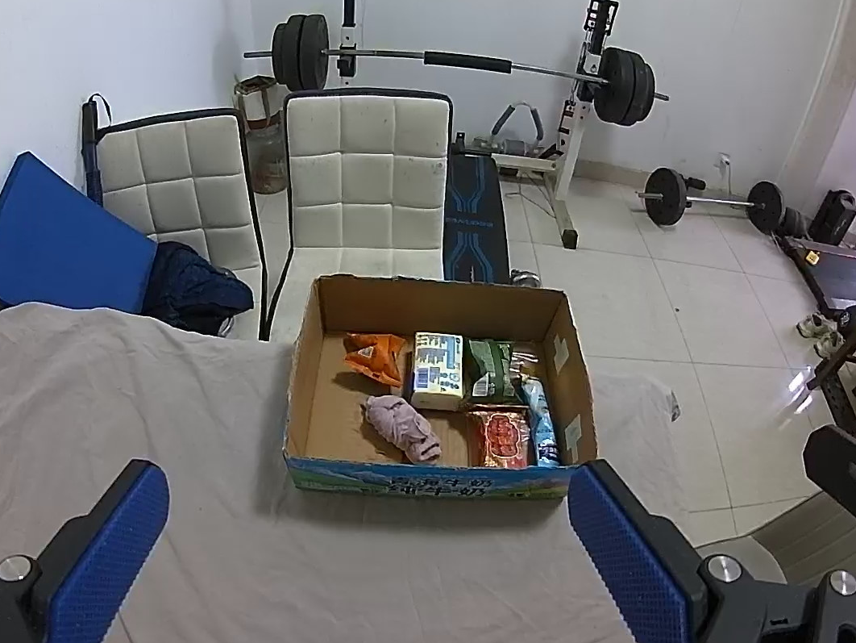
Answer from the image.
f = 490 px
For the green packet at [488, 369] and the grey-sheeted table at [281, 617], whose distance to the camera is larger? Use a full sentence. Between the green packet at [488, 369] and the grey-sheeted table at [281, 617], the more distant from the lens is the green packet.
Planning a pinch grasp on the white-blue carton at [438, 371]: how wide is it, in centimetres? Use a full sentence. A gripper closing on the white-blue carton at [438, 371] needs an opening of about 6.5 cm.
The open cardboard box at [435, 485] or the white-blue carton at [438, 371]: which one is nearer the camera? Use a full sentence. Of the open cardboard box at [435, 485] and the white-blue carton at [438, 371], nearest the camera position is the open cardboard box.
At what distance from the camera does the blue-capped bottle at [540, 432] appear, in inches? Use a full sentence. Relative to the camera, the blue-capped bottle at [540, 432] sits at a depth of 22.3 in.
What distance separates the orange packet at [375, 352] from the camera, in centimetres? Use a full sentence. Relative to the camera, the orange packet at [375, 352] sits at a depth of 61.5 cm.
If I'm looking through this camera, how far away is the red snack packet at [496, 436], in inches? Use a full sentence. Along the camera's viewing axis, the red snack packet at [496, 436] is 22.0 in out.
